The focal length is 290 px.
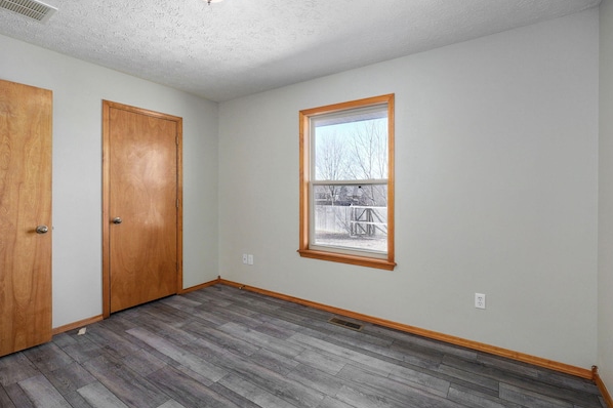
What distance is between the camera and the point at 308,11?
6.82 ft

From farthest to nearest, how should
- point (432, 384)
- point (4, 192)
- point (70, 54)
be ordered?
point (70, 54) > point (4, 192) > point (432, 384)

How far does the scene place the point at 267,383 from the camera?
1.98 meters

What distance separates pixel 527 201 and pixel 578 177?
0.34 metres

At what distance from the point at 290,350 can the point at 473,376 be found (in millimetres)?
1363

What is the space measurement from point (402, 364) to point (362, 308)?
831 millimetres

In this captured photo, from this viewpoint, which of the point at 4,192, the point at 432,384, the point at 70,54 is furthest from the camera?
the point at 70,54

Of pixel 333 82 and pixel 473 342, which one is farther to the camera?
pixel 333 82

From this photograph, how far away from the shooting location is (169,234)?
3.64 metres

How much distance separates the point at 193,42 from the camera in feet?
8.26

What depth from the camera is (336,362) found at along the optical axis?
2.22 m

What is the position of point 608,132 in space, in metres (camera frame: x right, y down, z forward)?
(1.92, -0.45, 1.80)

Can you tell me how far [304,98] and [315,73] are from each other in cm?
32

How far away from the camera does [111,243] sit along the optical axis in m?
3.10

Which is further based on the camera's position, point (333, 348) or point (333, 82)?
point (333, 82)

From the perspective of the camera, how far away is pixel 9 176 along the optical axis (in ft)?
7.73

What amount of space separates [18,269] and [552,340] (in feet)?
13.8

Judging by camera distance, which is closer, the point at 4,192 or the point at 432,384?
the point at 432,384

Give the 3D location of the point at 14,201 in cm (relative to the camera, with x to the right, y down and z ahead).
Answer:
(-235, -2, 238)

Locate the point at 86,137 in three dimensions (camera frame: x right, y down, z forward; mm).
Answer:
(-2181, -657, 2915)

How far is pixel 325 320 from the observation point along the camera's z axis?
2.97 meters

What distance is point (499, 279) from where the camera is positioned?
229cm

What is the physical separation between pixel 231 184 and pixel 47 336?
2.42m
